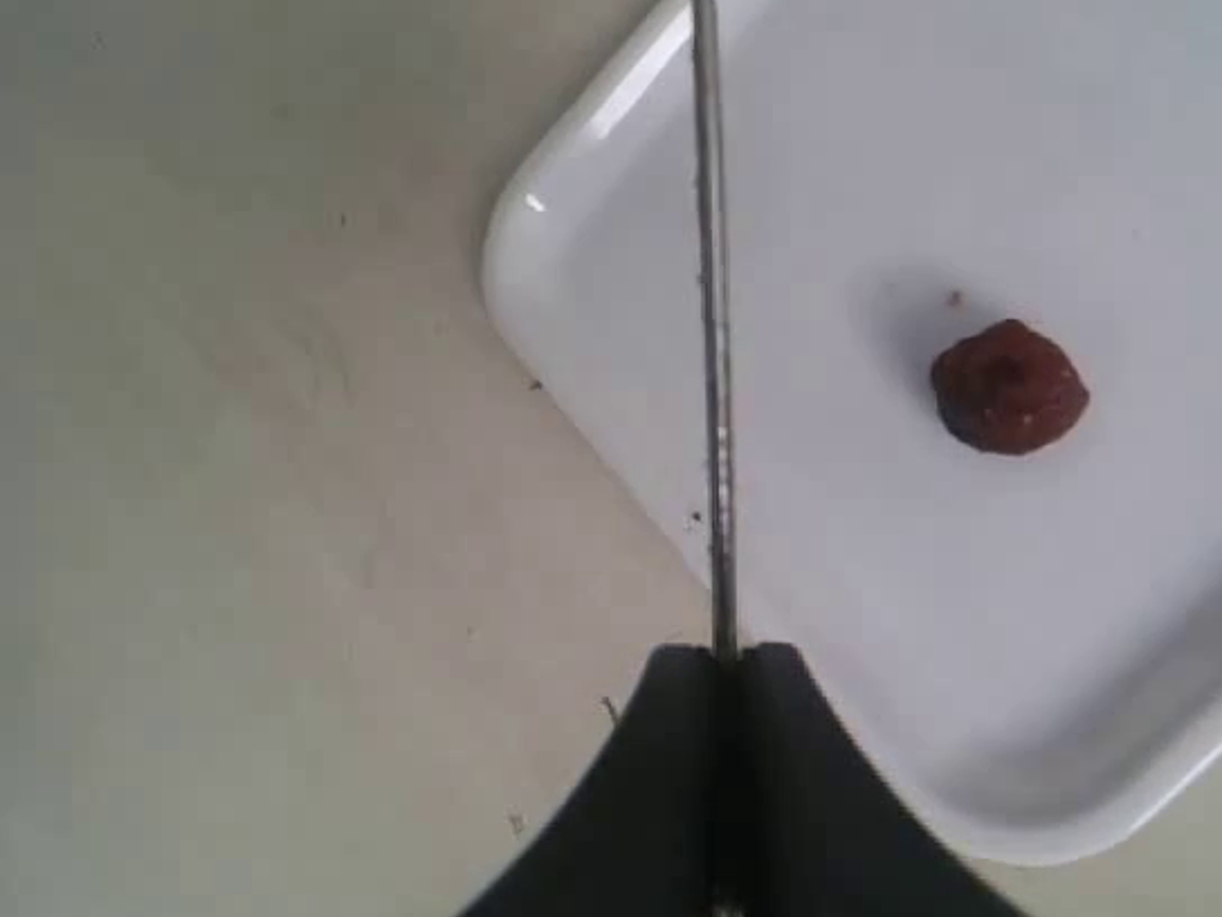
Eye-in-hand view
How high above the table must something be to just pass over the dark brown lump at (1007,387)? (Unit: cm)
1.7
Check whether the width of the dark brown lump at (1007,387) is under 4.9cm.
yes
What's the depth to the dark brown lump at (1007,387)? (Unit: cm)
19.8
